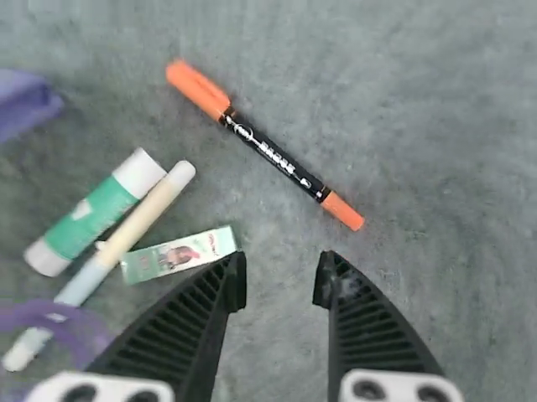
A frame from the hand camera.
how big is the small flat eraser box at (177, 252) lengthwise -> 59 mm
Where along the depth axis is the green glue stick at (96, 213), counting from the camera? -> 195 mm
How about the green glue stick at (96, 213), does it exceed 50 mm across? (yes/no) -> no
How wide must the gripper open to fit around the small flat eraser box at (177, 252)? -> 17 mm
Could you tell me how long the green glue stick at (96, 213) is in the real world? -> 81 mm
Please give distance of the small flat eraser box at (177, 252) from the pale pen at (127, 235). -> 30 mm
